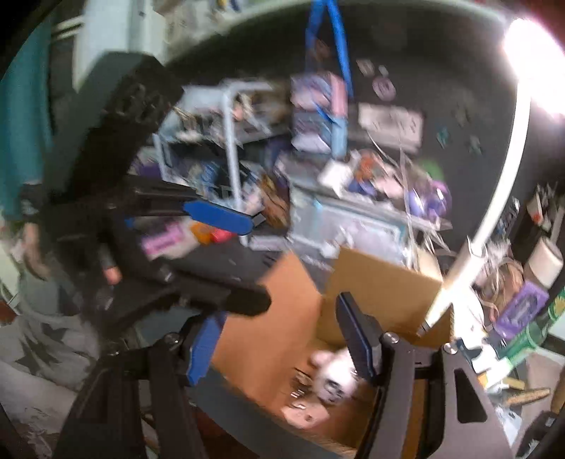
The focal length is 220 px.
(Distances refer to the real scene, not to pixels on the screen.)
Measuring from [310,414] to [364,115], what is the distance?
1.921ft

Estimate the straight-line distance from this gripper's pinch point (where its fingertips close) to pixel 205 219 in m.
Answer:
0.090

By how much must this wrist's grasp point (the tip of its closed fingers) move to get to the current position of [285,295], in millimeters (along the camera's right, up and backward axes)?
(2, -21, -86)

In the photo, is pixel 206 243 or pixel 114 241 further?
pixel 206 243

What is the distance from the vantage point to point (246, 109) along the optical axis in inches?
15.13

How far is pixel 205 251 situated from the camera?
1.691 feet

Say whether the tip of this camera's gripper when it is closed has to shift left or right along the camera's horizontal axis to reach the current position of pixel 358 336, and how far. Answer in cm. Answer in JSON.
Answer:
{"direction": "right", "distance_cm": 3.2}

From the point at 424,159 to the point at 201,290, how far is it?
20.70 inches

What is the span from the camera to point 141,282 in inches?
2.70

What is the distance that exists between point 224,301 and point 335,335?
25.4 cm

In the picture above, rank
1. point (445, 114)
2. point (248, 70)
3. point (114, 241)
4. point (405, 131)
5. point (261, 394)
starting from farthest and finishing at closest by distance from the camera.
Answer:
1. point (248, 70)
2. point (405, 131)
3. point (445, 114)
4. point (261, 394)
5. point (114, 241)

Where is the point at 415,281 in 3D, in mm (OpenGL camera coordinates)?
(142, -45, -196)

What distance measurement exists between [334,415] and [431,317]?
0.245m

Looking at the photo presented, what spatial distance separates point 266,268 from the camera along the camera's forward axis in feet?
1.517

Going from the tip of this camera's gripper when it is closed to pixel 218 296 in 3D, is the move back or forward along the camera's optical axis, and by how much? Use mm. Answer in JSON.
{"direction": "back", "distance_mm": 45}

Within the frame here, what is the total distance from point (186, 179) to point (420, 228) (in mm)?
600

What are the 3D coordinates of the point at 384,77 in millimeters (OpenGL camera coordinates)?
(232, 367, -350)

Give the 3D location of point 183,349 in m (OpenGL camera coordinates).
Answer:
(-0.039, -0.044, -0.072)

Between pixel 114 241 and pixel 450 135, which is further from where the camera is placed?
pixel 450 135

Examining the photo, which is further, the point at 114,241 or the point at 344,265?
the point at 344,265

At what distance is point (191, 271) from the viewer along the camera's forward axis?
0.085 metres

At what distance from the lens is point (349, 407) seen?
217 millimetres

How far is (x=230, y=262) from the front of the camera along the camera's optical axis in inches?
19.04

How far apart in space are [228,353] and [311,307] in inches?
4.76

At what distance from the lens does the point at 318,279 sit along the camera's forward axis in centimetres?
38.9

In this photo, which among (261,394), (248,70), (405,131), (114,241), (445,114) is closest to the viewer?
(114,241)

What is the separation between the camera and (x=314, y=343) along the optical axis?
30.5cm
